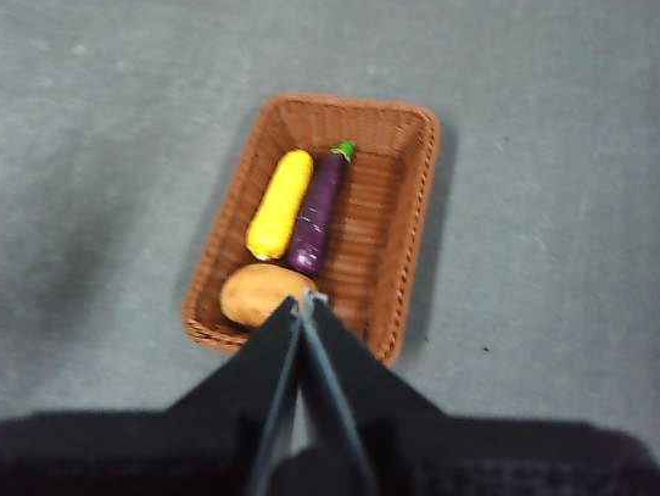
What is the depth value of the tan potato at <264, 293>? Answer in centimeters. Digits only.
47.8
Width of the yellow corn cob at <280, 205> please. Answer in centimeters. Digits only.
3.9
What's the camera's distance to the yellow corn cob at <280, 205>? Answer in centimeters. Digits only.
53.5
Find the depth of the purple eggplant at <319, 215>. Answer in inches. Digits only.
20.8
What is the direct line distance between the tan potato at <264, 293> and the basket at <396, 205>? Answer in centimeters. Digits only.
17.5
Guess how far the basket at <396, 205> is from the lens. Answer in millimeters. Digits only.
568
